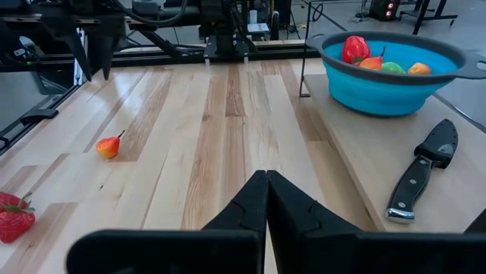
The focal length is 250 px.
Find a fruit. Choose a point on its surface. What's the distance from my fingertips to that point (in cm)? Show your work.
Where the fingertips would meet: pixel (267, 180), depth ≈ 10.9 cm
Fruit: pixel (108, 144), depth ≈ 37.6 cm
Forward = object depth − fingertip depth = 37.6 − 10.9 = 26.7 cm
Right of the fingertips ≈ -21.6 cm
Down from the fingertips ≈ -0.9 cm
Distance = √(forward² + right² + down²) = √(26.7² + (-21.6)² + (-0.9)²) = 34.4 cm
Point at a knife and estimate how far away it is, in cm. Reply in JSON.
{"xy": [434, 151], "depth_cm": 27.9}
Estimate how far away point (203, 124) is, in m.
0.451
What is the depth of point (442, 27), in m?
3.500
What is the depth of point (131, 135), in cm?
43.3
